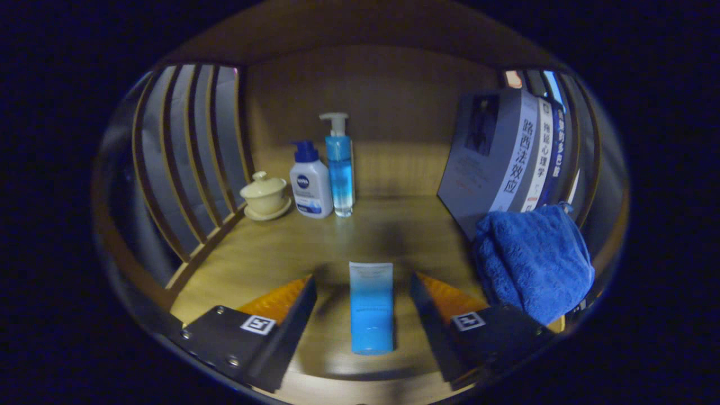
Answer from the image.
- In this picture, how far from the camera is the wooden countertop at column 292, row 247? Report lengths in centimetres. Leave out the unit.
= 23.5
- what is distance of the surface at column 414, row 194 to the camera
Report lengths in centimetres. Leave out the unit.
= 38.3
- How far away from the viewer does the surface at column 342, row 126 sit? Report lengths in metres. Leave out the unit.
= 0.255
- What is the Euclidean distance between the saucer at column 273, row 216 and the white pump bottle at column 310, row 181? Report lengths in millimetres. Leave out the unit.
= 98
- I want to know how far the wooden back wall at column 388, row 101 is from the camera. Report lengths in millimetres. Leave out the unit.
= 272
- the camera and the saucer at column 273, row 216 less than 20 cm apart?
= No.
